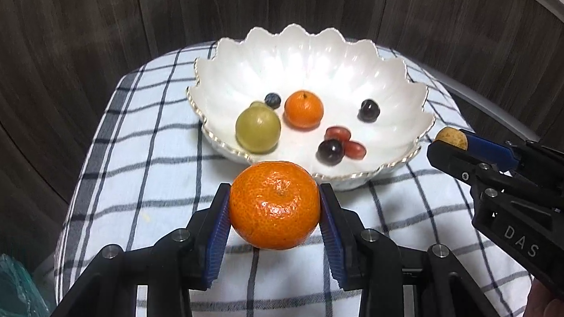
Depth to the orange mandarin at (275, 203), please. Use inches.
The camera is 3.8 in from the orange mandarin at (275, 203).

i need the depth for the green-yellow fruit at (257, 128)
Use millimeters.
It's 235 mm away.

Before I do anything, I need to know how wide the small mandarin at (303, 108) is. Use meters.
Maybe 0.046 m.

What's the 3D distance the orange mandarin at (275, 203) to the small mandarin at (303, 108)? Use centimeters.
18.4 cm or so.

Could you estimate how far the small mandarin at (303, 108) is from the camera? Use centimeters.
I'd estimate 27.1 cm.

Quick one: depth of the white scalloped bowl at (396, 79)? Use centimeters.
That's 30.4 cm.

